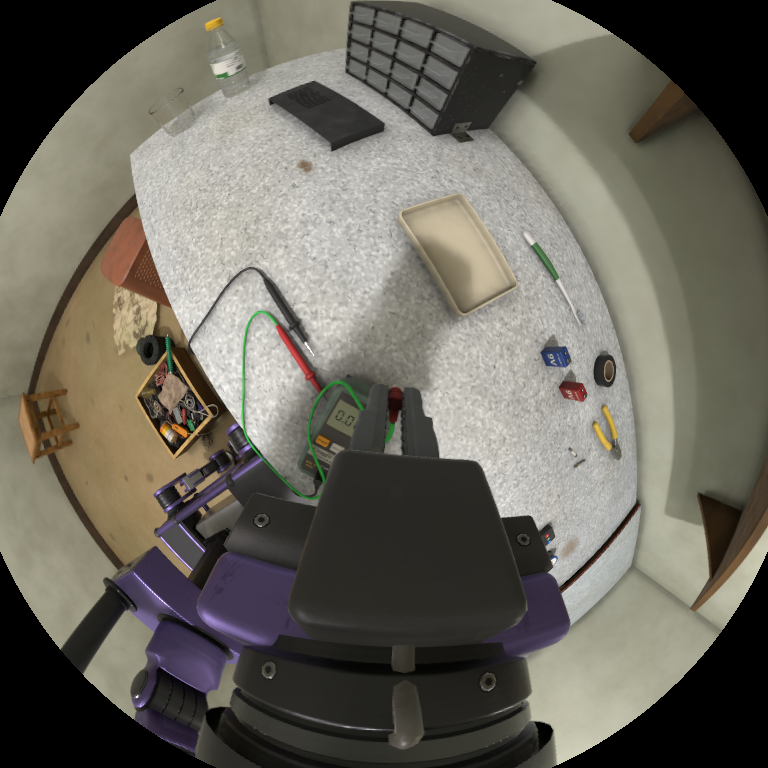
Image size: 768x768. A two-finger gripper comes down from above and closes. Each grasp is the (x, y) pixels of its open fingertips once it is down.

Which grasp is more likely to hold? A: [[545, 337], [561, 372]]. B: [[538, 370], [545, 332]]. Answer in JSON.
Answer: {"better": "A", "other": "slips"}

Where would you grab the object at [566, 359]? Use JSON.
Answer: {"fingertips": [[546, 340], [558, 371]]}

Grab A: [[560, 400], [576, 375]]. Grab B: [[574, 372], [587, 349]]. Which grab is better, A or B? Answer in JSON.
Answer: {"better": "A", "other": "misses"}

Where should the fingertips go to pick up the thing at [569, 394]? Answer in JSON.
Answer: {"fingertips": [[563, 378], [574, 404]]}

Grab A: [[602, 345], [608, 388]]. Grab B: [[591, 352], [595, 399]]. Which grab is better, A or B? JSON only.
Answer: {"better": "A", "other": "slips"}

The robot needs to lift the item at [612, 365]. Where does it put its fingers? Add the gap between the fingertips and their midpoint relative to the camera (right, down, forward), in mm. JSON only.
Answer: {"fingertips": [[600, 391], [603, 348]], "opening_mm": 81, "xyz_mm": [416, -26, 354]}

